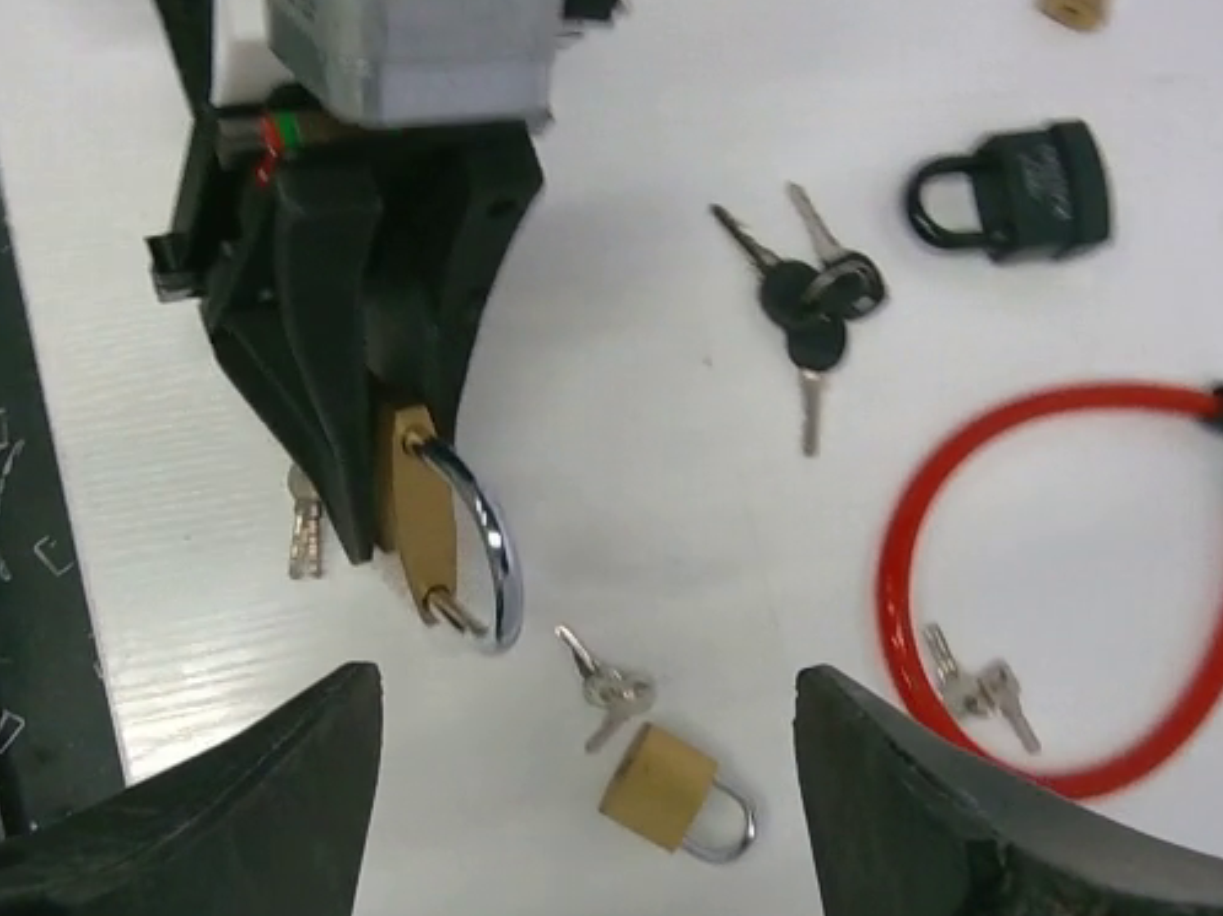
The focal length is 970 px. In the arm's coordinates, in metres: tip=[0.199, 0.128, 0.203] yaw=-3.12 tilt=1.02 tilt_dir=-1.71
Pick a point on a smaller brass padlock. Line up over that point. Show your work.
Smaller brass padlock: at (664, 782)
Where the gripper would land: (455, 692)
Offset right in the picture ≈ 0.074 m
Offset up in the picture ≈ -0.032 m
Picture right, in the arm's axes = (cos(yaw), sin(yaw)) = (cos(-3.12), sin(-3.12)) = (-1.000, -0.022)
Picture up, in the arm's axes = (-sin(yaw), cos(yaw)) = (0.022, -1.000)
Move = offset right × picture right + offset up × picture up = 0.074 × (-1.000, -0.022) + (-0.032) × (0.022, -1.000) = (-0.075, 0.030) m
Goal = tip + move = (0.199, 0.128) + (-0.075, 0.030) = (0.124, 0.158) m
Distance to move = √((-0.075)² + 0.030²) = 0.081 m
Lined up before the move (within 0.02 m)? 0.081 ≥ 0.02, so no
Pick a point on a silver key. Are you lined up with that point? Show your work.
Silver key: at (303, 573)
Where the gripper would land: (455, 692)
Offset right in the picture ≈ -0.053 m
Offset up in the picture ≈ 0.041 m
Picture right, in the arm's axes = (cos(yaw), sin(yaw)) = (cos(-3.12), sin(-3.12)) = (-1.000, -0.022)
Picture up, in the arm's axes = (-sin(yaw), cos(yaw)) = (0.022, -1.000)
Move = offset right × picture right + offset up × picture up = -0.053 × (-1.000, -0.022) + 0.041 × (0.022, -1.000) = (0.054, -0.040) m
Goal = tip + move = (0.199, 0.128) + (0.054, -0.040) = (0.253, 0.088) m
Distance to move = √(0.054² + (-0.040)²) = 0.067 m
Lined up (within 0.02 m)? 0.067 ≥ 0.02, so no
